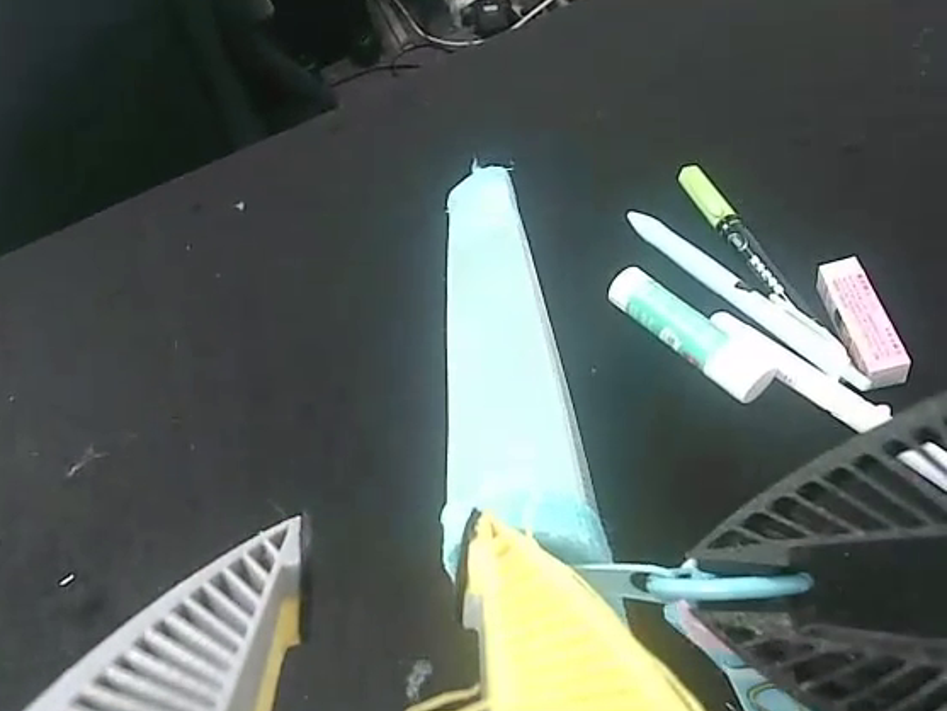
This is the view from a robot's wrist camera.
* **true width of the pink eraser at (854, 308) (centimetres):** 1.9
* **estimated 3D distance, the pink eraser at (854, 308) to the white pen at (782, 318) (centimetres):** 2.6
